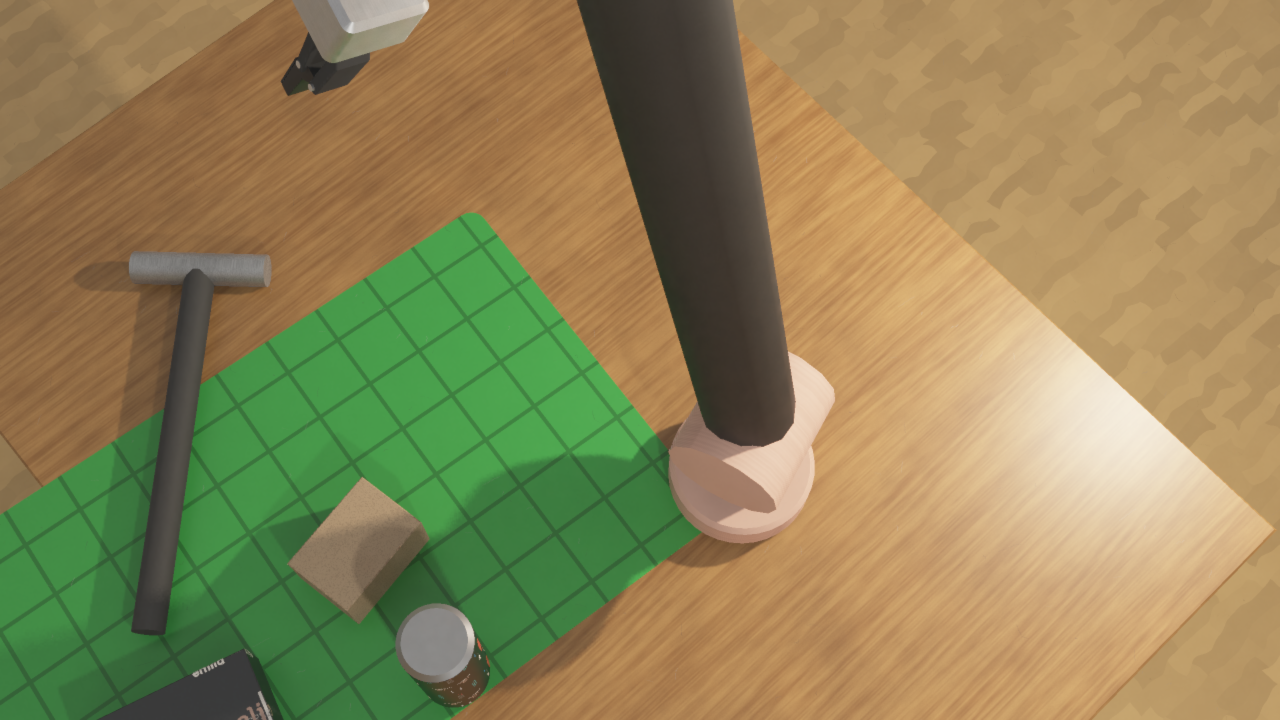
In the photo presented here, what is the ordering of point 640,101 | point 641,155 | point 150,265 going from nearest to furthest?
point 640,101, point 641,155, point 150,265

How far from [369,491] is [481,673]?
0.534 ft

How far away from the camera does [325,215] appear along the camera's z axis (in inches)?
48.24

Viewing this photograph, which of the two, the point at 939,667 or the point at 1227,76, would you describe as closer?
the point at 939,667

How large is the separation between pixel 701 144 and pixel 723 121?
0.59 inches

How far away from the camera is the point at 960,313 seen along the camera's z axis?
3.938ft

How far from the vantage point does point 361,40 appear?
29.70 inches

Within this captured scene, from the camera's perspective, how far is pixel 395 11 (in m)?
0.750

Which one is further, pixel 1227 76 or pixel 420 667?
pixel 1227 76

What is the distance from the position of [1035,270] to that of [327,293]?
4.110ft

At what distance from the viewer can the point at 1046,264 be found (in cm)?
212.6

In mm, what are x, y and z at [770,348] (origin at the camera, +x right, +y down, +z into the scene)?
(80, -7, 877)

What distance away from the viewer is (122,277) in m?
1.202

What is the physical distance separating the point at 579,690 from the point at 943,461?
0.341 m

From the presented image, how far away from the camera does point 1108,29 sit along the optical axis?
227.4 cm

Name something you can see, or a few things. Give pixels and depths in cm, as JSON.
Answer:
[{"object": "box", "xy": [359, 550], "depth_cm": 106.7}]

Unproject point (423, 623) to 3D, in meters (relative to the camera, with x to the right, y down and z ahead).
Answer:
(-0.146, 0.177, 0.967)

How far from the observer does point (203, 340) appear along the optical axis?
3.819 ft
